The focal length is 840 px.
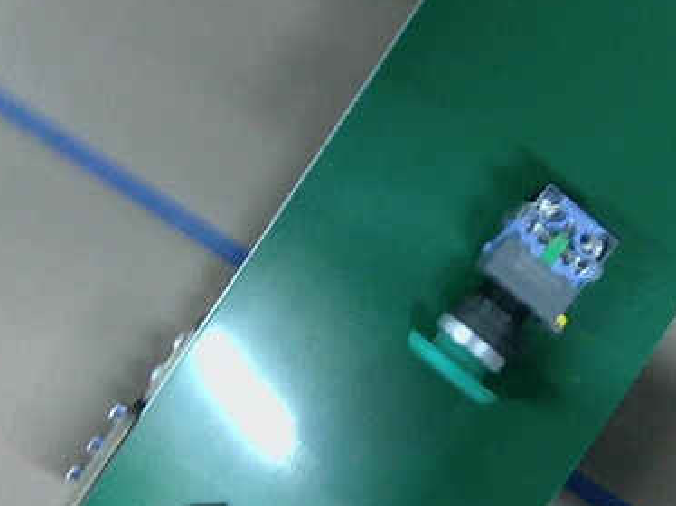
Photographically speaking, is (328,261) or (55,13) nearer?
(328,261)

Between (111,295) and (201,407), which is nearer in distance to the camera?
(201,407)

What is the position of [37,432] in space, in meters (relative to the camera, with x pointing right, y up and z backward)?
(-0.134, -0.080, -0.398)

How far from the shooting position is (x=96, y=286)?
15.38 inches

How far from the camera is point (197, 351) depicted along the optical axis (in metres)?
0.317

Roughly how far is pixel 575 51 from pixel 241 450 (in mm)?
194

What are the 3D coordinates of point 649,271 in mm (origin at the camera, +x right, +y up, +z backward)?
(119, -8, -309)

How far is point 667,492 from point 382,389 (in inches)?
6.78

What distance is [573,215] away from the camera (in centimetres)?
30.5

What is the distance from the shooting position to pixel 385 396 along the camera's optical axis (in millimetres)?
317

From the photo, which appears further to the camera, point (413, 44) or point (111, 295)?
point (111, 295)

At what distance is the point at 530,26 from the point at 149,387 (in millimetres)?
232

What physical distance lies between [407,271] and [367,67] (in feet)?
0.374

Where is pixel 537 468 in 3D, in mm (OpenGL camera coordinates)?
(76, -83, -318)

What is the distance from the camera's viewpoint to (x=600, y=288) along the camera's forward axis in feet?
1.018

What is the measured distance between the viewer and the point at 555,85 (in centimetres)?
30.4

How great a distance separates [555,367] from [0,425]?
0.819ft

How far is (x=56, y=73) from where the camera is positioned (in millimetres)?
382

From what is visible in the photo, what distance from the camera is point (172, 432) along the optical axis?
320 millimetres

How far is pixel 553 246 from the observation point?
30.5 cm

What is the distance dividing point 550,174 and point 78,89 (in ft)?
0.698
